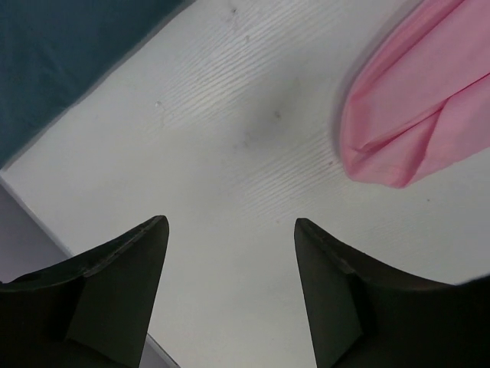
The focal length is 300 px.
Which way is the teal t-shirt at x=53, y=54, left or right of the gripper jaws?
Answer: left
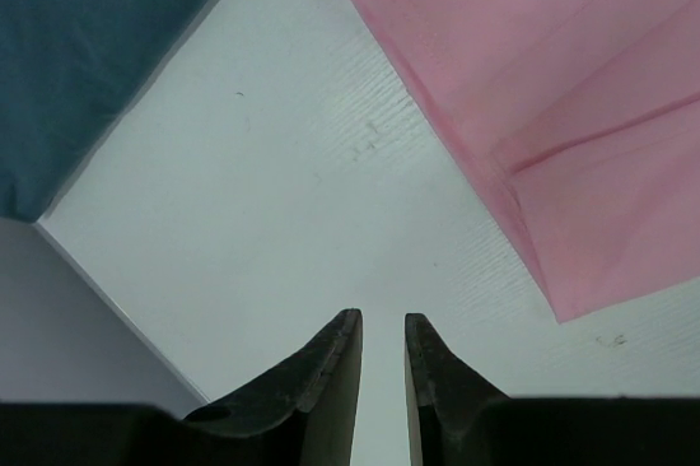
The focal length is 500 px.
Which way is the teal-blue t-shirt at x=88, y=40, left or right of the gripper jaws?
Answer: left
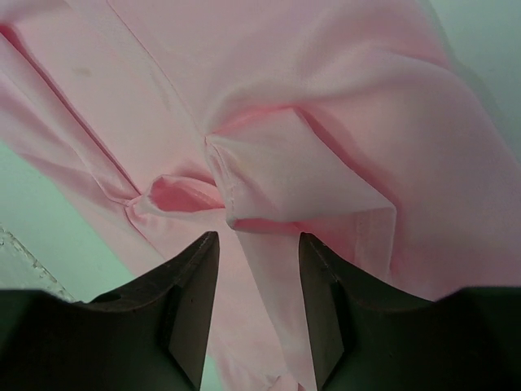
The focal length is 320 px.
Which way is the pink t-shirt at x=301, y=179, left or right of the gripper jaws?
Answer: right
